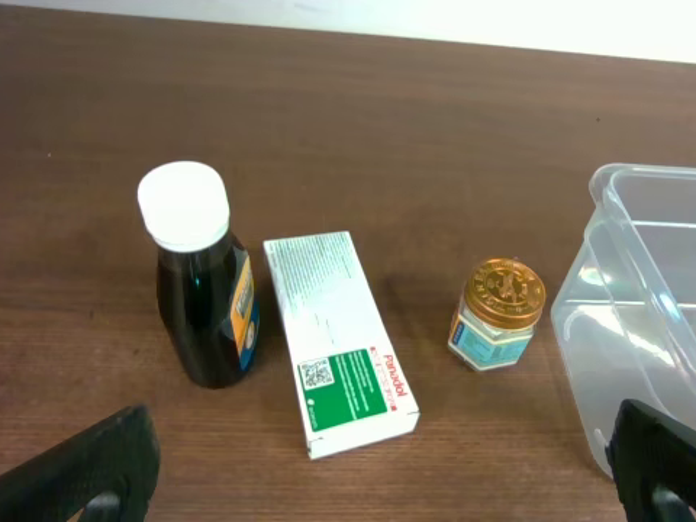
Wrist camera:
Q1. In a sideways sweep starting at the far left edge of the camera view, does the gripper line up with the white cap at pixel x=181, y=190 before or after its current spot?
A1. before

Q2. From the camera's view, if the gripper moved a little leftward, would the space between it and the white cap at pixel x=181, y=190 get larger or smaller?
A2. smaller

